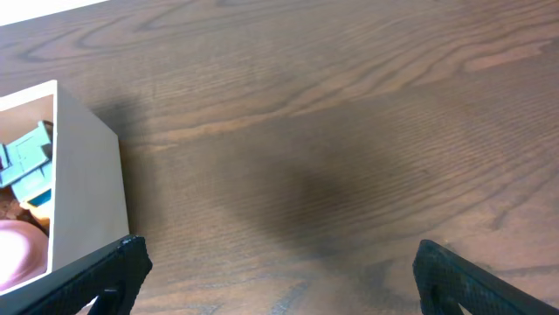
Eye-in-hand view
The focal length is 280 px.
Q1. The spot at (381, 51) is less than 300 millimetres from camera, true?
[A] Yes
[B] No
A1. [B]

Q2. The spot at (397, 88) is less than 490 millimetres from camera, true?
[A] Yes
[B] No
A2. [A]

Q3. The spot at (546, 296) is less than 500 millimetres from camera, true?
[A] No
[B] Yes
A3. [B]

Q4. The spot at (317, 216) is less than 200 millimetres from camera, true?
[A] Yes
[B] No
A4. [B]

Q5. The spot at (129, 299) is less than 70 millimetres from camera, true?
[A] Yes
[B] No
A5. [B]

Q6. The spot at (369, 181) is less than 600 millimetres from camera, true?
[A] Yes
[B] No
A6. [A]

